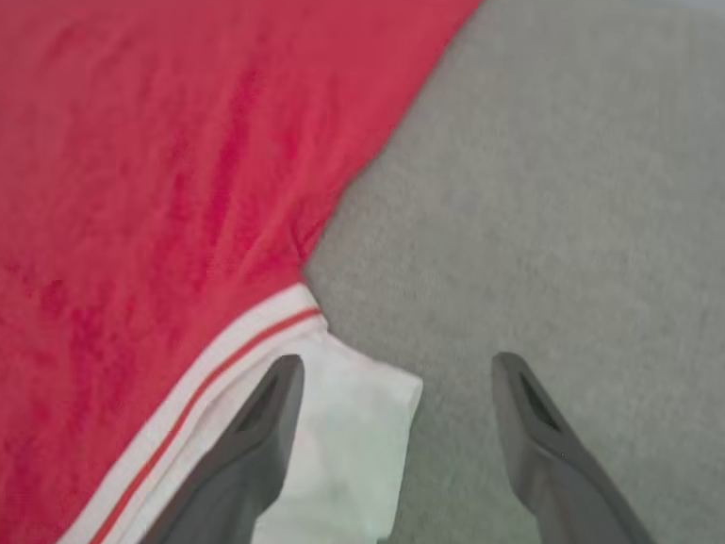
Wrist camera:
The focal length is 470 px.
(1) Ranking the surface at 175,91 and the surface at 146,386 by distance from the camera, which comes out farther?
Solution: My answer is the surface at 175,91.
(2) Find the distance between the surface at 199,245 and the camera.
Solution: Somewhere near 19.3 centimeters.
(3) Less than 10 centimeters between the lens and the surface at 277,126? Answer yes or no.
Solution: No.
